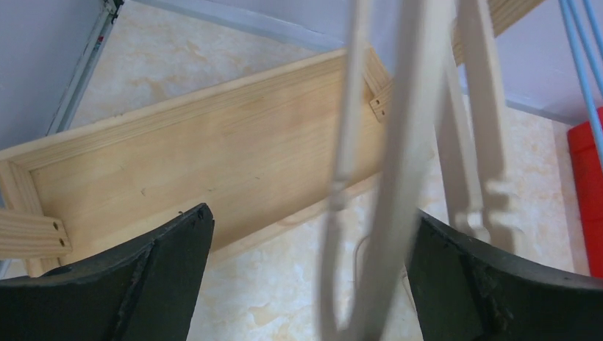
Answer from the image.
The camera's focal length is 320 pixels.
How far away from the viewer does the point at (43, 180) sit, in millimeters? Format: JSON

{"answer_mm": 425}

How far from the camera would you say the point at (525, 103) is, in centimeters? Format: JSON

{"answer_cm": 67.3}

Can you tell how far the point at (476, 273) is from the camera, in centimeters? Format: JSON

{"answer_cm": 8.0}

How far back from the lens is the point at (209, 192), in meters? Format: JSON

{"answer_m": 0.469}

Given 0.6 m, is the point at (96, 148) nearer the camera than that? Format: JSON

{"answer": true}

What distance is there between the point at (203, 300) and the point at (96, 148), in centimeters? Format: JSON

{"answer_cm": 25.8}

